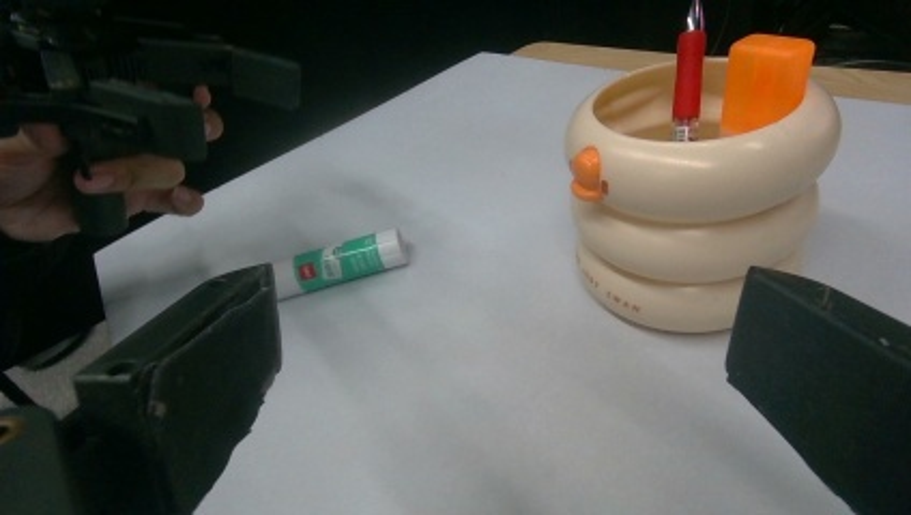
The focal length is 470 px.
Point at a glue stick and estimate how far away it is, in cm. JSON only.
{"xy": [368, 254], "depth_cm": 29.9}
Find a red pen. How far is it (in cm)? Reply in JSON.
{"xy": [690, 41], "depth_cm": 20.7}
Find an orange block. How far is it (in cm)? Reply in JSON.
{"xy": [770, 59], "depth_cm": 16.5}
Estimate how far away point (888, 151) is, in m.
0.283
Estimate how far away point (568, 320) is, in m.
0.244
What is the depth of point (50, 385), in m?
1.250
